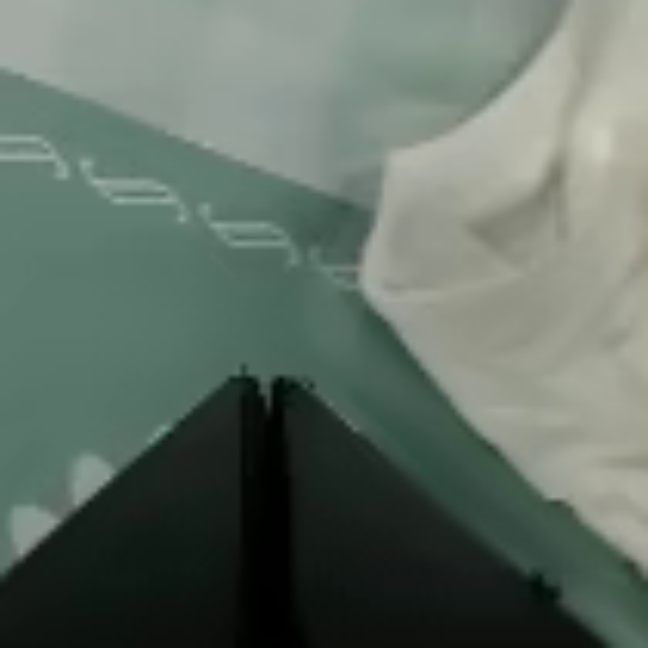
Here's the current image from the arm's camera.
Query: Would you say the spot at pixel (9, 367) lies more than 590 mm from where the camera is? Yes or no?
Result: no
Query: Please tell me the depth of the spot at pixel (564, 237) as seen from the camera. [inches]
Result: 17.7
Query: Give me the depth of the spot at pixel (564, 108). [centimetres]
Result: 45.5
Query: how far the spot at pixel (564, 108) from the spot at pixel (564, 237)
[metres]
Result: 0.041
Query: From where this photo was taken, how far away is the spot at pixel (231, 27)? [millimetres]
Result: 405
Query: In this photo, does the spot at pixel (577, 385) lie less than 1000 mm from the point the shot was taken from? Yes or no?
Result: yes
